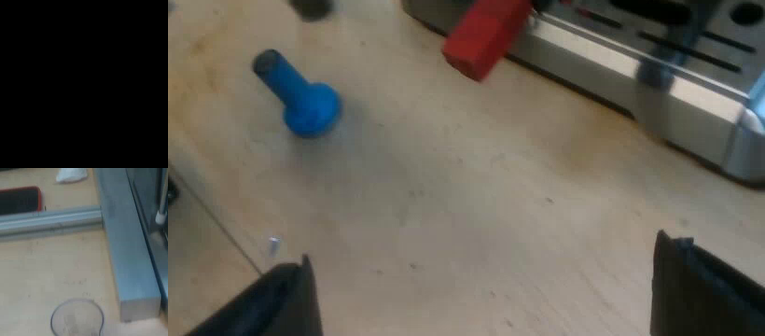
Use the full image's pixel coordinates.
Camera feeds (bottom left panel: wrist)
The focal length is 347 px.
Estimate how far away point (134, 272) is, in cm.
44.7
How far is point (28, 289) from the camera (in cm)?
50.1
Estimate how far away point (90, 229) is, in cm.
56.0
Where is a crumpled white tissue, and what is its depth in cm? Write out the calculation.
Pixel: (72, 171)
Opposite edges: (58, 171), (86, 168)
Size in pixels = sqrt((86 - 58)^2 + (171 - 168)^2) = 28 px
Real size ≈ 5.0 cm
Distance from the camera = focal length * real size / size in pixels = 347 * 5.0 / 28 = 62.0 cm
